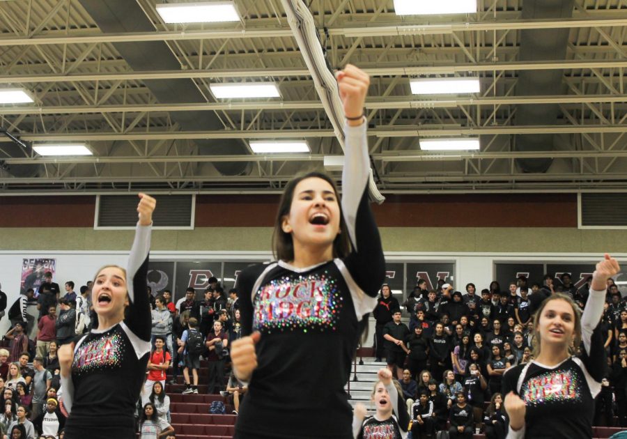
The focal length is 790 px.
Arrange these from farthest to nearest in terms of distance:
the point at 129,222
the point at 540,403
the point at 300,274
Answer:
the point at 129,222 > the point at 540,403 > the point at 300,274

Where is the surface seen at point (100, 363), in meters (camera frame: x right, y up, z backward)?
(-1.24, -0.84, -4.62)

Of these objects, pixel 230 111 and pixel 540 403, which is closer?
pixel 540 403

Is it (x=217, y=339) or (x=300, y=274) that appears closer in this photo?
(x=300, y=274)

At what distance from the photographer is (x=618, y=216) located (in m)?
24.4

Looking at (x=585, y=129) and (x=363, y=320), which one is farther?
(x=585, y=129)

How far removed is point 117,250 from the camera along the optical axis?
26.7 m

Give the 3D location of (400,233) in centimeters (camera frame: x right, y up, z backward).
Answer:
(280, -44, -2550)

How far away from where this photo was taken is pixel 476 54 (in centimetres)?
1717

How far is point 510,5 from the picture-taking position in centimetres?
1652

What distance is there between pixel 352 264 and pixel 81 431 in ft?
7.56

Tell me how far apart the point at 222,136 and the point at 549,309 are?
656 inches

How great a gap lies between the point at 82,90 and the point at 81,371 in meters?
18.1

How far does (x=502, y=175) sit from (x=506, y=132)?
3.54 metres

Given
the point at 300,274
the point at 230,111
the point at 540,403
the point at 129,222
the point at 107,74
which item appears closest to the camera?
the point at 300,274

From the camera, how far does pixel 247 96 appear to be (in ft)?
56.6

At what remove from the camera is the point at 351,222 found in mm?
2867

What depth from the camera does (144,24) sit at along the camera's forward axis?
15664 millimetres

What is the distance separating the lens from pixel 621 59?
15828mm

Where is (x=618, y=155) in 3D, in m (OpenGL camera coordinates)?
(8.19, 1.73, -21.25)

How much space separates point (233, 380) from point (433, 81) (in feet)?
26.8

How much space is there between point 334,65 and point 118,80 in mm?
5888

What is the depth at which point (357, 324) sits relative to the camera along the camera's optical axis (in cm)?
303
